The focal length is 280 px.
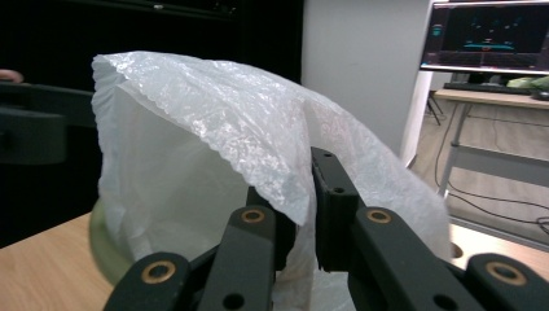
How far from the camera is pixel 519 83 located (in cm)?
139.9

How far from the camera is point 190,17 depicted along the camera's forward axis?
49.33 inches

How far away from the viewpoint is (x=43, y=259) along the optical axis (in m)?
0.400

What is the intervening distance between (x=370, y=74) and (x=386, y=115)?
268 millimetres

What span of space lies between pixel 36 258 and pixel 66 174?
0.796 meters

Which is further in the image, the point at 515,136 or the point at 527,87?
the point at 515,136

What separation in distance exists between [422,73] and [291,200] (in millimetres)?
1906

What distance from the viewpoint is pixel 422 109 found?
2037 mm

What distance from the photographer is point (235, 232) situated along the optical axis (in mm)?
63

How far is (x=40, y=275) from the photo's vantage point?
0.373m

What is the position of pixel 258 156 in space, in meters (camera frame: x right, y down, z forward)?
(-0.004, 0.000, 0.080)

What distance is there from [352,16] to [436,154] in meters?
1.535

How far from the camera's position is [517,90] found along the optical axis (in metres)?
1.328

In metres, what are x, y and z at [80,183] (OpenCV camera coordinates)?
(-0.766, 0.113, 1.109)

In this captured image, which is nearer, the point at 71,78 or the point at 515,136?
the point at 71,78

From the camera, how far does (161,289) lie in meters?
0.048

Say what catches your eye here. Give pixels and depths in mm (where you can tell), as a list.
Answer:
- green plastic bin (108, 250)
- white translucent plastic bag (196, 144)
- lit monitor (487, 34): 1420 mm

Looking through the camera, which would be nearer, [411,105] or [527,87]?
[527,87]
